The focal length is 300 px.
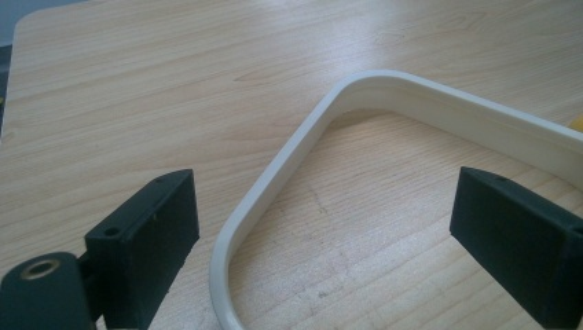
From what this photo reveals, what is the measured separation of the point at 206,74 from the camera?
0.233 metres

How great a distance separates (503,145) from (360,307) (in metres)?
0.136

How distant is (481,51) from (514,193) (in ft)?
0.769

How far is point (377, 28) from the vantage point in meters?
0.273

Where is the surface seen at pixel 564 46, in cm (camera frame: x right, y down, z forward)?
(23.8, -10.4, 26.0)

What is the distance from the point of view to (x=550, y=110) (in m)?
0.214

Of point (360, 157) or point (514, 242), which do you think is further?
point (360, 157)

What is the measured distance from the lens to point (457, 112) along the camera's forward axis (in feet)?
0.607

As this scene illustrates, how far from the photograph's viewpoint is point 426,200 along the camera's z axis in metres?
0.172

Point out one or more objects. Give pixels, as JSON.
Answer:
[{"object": "cream ring", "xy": [275, 179]}]

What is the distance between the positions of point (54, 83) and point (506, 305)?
1.058 ft

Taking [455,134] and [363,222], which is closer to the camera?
[363,222]

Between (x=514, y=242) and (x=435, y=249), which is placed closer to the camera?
(x=514, y=242)

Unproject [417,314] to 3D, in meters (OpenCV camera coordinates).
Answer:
(0.058, 0.069, 0.137)

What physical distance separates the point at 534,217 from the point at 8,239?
0.224 metres

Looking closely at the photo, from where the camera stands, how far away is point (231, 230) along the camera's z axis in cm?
12.6

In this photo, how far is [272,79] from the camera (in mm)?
231

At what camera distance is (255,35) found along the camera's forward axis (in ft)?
0.867
